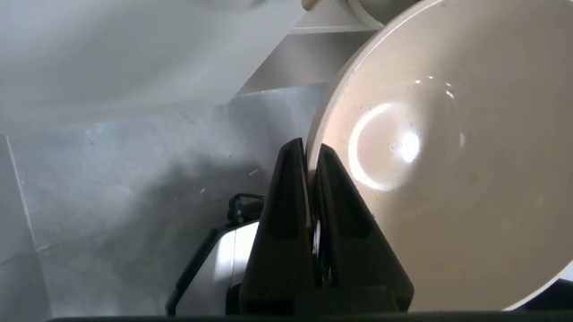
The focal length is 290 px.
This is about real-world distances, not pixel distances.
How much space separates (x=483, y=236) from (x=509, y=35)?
0.333 ft

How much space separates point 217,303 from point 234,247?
10.1cm

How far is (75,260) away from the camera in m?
0.621

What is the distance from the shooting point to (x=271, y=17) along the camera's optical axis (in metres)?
0.277

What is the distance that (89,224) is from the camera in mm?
626

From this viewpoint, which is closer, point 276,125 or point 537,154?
point 537,154

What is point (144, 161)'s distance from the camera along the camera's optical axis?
66.2 centimetres

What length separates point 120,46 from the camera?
24.6 cm

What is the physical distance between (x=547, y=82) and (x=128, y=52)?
298 mm

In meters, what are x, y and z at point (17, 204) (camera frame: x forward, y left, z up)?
(0.565, 0.523, -0.082)

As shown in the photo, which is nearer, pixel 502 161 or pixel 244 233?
pixel 502 161

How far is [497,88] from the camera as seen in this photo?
0.482 feet

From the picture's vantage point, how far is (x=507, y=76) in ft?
0.468

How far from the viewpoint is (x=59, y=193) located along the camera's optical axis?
0.600 m

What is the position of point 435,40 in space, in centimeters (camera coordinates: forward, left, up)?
(13.2, -6.9, 5.6)

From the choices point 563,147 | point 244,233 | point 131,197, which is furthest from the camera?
point 131,197

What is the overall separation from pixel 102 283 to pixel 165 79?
543 millimetres

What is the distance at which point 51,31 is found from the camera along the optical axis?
7.83 inches

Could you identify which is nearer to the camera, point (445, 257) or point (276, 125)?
point (445, 257)

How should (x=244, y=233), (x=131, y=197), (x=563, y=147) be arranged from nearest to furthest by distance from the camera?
(x=563, y=147) → (x=244, y=233) → (x=131, y=197)

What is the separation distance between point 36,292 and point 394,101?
2.501 feet

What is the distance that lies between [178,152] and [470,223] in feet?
2.101

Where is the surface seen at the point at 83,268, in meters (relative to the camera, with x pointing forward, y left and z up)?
(0.628, 0.438, -0.232)
